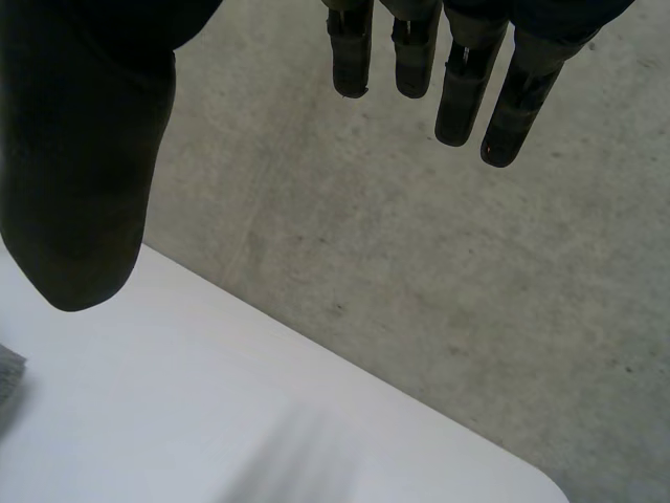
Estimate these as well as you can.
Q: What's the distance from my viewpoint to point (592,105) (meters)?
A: ~0.580 m
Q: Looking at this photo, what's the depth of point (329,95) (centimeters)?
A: ~67.0 cm
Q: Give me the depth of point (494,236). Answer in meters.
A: ~0.634 m
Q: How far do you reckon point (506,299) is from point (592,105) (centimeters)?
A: ~30.5 cm
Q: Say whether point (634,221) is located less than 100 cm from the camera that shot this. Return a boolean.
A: true
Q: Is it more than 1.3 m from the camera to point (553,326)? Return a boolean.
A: false
